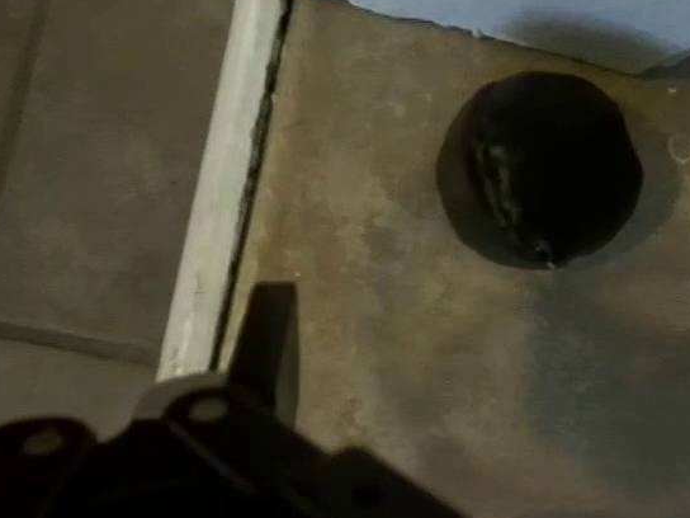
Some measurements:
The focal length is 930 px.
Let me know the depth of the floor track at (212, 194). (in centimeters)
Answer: 29.1
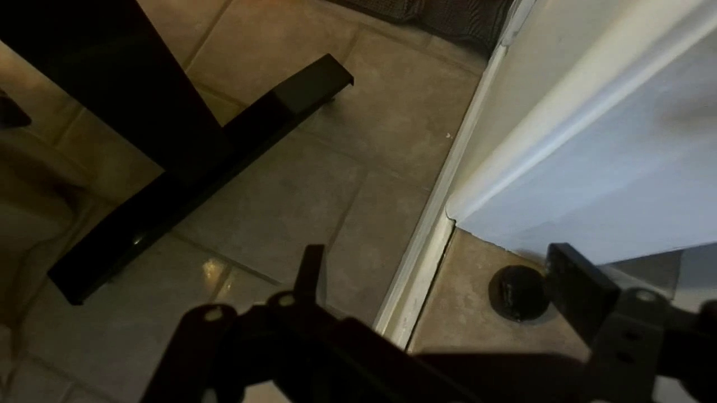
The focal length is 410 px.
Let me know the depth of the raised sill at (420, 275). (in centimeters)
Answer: 46.3
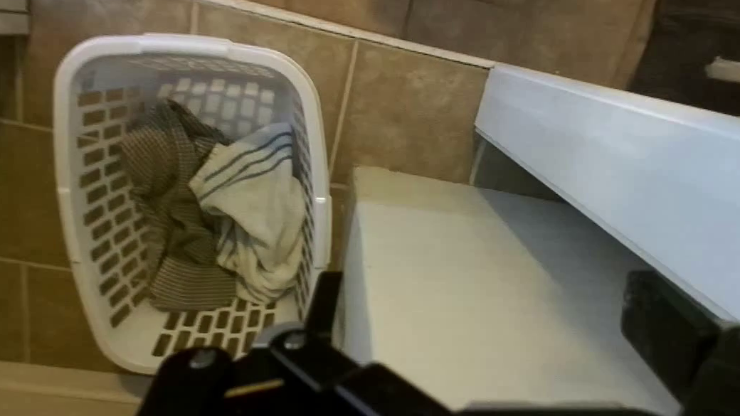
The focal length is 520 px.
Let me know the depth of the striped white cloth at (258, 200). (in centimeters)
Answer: 98.1
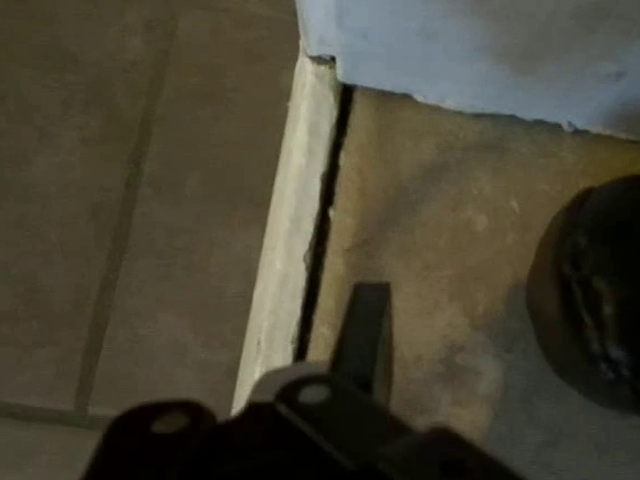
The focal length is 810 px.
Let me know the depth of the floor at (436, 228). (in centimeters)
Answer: 21.6
